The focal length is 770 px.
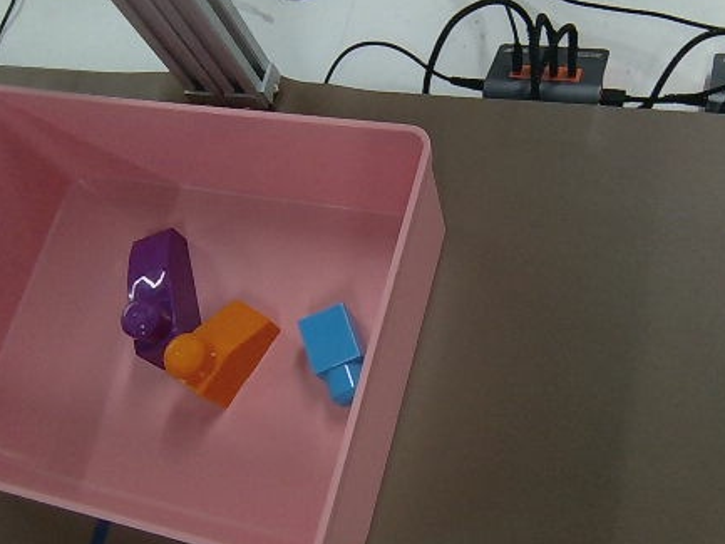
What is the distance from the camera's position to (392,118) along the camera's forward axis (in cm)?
56.1

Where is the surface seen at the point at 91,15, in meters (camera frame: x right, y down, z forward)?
(-0.282, -0.267, 0.851)

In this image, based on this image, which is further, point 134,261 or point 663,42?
point 663,42

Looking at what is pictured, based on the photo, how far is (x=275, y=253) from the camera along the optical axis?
0.543 meters

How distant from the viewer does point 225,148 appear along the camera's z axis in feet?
1.682

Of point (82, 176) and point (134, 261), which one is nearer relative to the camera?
point (134, 261)

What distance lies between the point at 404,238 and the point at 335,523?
149 mm

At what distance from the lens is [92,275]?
58.0 centimetres

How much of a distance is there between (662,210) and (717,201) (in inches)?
1.32

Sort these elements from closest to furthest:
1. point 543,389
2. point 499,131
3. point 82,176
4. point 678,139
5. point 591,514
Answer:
point 591,514
point 543,389
point 678,139
point 499,131
point 82,176

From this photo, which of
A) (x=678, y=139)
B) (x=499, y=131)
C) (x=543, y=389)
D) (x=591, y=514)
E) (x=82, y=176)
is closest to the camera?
(x=591, y=514)

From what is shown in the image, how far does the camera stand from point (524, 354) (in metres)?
0.467

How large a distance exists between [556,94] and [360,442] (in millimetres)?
351

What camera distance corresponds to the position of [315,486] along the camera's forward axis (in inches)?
18.57

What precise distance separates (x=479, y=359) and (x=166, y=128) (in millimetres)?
247

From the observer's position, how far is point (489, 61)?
0.684 meters

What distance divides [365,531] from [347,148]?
0.225 meters

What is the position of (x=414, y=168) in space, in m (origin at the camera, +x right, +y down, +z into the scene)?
(0.031, -0.062, 0.465)

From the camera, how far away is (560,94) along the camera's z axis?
0.615 metres

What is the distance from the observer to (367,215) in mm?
534

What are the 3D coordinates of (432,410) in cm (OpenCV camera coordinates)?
(4.3, 8.5, 47.0)

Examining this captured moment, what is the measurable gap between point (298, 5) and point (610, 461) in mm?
542

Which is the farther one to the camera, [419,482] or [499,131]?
[499,131]
